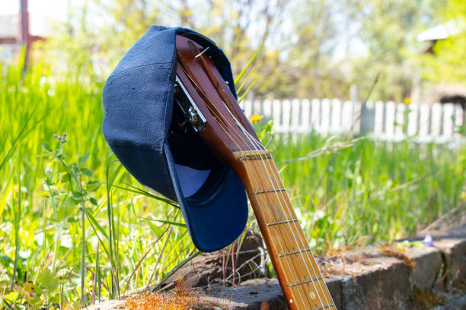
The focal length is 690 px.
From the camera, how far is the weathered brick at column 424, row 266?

131.2cm.

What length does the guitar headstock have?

16.5cm.

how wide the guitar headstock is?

6.0cm.

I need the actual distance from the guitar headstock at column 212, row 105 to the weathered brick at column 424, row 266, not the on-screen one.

68.9cm.

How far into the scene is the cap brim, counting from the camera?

81.5cm.

